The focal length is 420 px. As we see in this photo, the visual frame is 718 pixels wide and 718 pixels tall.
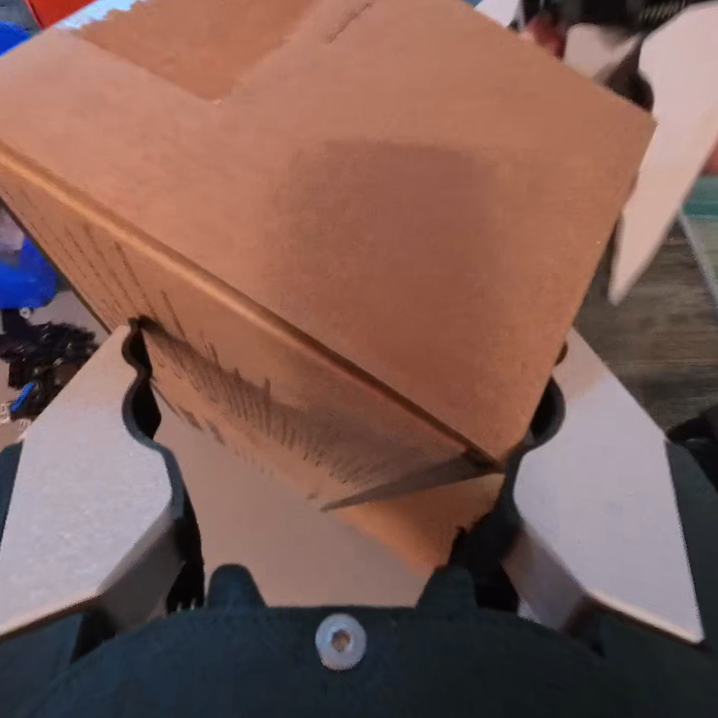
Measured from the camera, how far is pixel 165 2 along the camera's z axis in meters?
0.102

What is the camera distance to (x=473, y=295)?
3.54 inches

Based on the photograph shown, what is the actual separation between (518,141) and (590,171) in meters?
0.020

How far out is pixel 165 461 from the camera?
0.076 metres

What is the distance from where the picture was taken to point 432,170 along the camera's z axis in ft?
0.320

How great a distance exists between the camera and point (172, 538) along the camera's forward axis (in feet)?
0.225

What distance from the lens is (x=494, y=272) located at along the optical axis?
9.3 centimetres

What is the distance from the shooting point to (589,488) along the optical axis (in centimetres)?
7.4

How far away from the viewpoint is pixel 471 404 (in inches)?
3.26

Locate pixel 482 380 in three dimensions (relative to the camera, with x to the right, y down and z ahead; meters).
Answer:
(0.025, 0.004, 0.085)

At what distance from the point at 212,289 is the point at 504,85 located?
95mm

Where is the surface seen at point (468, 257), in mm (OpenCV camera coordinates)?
(24, -23, 93)

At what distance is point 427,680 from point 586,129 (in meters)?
0.127

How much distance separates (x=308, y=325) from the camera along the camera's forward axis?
0.081 meters

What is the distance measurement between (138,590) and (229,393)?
3.43 inches

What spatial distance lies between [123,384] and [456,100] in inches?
4.25

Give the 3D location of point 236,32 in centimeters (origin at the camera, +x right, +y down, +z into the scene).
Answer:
(-3.1, -8.2, 10.2)
